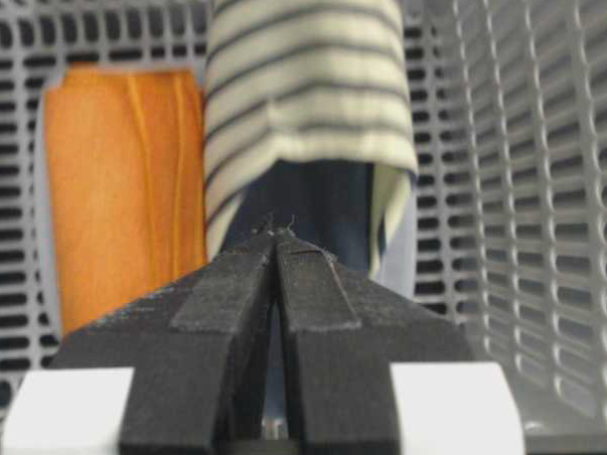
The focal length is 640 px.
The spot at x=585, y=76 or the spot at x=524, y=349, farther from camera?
spot at x=524, y=349
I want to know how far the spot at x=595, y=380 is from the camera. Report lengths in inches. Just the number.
12.2
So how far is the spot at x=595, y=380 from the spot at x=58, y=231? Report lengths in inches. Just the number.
10.8
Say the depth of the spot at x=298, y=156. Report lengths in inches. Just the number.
11.2
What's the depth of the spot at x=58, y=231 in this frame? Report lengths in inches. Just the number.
12.7
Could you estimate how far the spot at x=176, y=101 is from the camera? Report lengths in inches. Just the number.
13.0
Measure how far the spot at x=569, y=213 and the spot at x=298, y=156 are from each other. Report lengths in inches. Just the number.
5.7
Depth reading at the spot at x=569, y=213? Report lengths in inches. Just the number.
12.8
